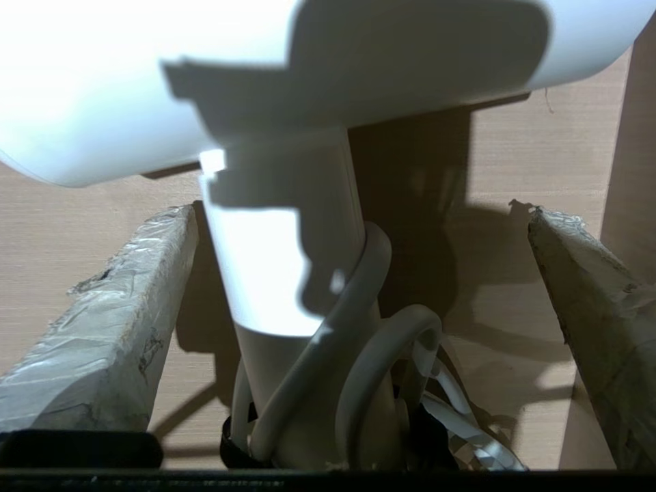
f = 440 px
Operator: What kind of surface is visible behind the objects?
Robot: A light brown, wood-look surface
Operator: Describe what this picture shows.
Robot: A smooth white T-shaped object with a pale cord or tube around its stem sits between two worn, tape-wrapped gripper fingers, over a light wood-look surface with dark shadows.
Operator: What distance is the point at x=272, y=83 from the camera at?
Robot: 89 mm
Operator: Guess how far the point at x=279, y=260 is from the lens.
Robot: 104 mm
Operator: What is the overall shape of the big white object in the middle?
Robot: It is shaped like a T, with a rounded crosspiece on top of a straight stem.
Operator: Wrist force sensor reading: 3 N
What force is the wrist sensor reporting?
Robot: The wrist force sensor is reporting 3 N.
